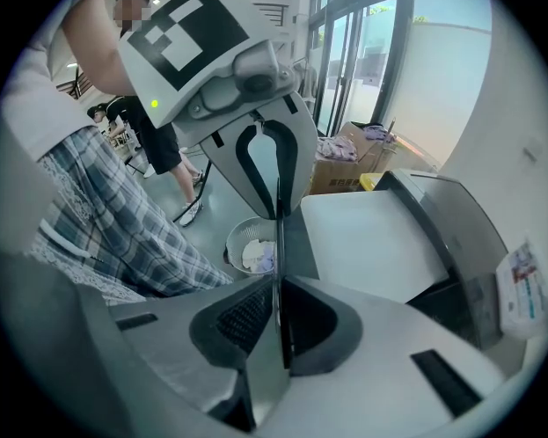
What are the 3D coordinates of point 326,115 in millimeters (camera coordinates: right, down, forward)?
(1017, -2030, 2075)

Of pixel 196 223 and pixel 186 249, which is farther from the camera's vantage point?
pixel 196 223

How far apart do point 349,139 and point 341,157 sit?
30.5 cm

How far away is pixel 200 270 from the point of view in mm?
379

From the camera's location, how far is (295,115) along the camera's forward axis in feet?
0.353

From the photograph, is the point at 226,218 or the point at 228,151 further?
the point at 226,218

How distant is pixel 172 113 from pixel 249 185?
0.109m

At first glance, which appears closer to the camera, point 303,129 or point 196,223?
point 303,129

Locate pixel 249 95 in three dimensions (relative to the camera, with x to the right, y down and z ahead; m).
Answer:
(-0.024, -0.114, 0.095)

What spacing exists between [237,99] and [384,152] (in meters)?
1.193

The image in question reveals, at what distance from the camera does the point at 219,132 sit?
10.8 cm

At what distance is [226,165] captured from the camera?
125 millimetres

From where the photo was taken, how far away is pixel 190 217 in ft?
4.144

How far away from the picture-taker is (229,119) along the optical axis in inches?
4.04

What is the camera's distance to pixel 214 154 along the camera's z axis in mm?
118

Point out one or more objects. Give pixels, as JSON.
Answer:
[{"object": "round basket", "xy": [252, 246]}]

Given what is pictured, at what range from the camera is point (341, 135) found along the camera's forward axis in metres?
1.055

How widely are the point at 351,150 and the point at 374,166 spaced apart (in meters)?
0.231
